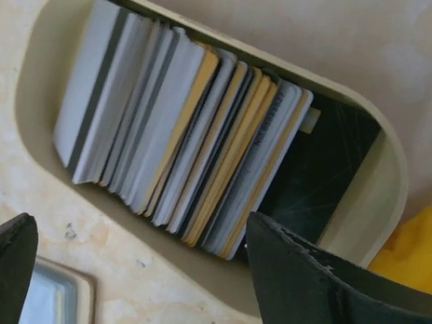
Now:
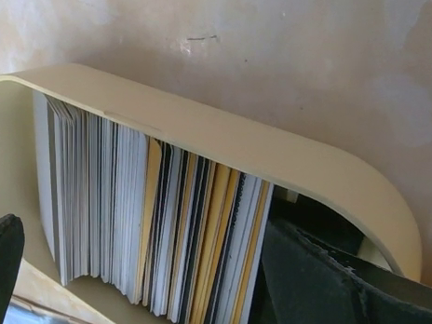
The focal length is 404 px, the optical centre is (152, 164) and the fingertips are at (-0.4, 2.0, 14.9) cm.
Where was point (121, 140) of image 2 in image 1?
[177, 53]
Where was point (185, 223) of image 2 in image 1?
[213, 138]
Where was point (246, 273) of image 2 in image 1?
[258, 187]
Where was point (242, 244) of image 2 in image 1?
[263, 159]
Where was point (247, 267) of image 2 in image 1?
[261, 181]
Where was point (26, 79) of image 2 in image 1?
out of view
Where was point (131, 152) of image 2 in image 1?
[183, 66]
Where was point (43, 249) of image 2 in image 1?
[54, 160]
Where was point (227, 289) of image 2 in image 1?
[236, 201]
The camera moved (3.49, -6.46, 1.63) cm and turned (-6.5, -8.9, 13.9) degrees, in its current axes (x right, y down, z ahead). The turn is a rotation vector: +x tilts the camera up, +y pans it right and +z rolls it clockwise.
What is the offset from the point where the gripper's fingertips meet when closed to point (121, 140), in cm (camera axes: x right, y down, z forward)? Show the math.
Match in image 1: (177, 53)
Lens distortion: small
With the camera's turn undone = (177, 53) rotated by (6.5, 8.9, -13.9) degrees = (208, -11)
Disparity in y = -11 - 140 = -151 px
Pixels from centre = -11 - 164 = -175 px
Depth = (focal length * move down - pixels from centre * move ahead) / disparity = (404 * (-6.46) - (-175) * 1.63) / (-151) = (-2609.84 - (-285.25)) / (-151) = -2324.59 / (-151) = 15.4 cm
Right of the camera = (x - centre x) * depth / focal length = (121 - 152) * 15.4 / 404 = -1.2 cm
Down from the camera = (y - centre y) * depth / focal length = (140 - 164) * 15.4 / 404 = -0.9 cm
Offset = (right, down, depth) - fingertips = (-1.2, -0.9, 15.4) - (-0.4, 2.0, 14.9) = (-0.8, -2.9, 0.5) cm
Between the fingers? no
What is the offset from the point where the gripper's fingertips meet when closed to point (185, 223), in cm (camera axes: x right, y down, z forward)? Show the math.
Match in image 1: (213, 138)
Lens distortion: small
With the camera's turn undone = (213, 138) rotated by (6.5, 8.9, -13.9) degrees = (266, 67)
Disparity in y = 67 - 223 = -156 px
Pixels from centre = 67 - 164 = -97 px
Depth = (focal length * move down - pixels from centre * move ahead) / disparity = (404 * (-6.46) - (-97) * 1.63) / (-156) = (-2609.84 - (-158.11)) / (-156) = -2451.73 / (-156) = 15.7 cm
Right of the camera = (x - centre x) * depth / focal length = (185 - 152) * 15.7 / 404 = 1.3 cm
Down from the camera = (y - centre y) * depth / focal length = (223 - 164) * 15.7 / 404 = 2.3 cm
Offset = (right, down, depth) - fingertips = (1.3, 2.3, 15.7) - (-0.4, 2.0, 14.9) = (1.7, 0.3, 0.8) cm
Between the fingers? yes
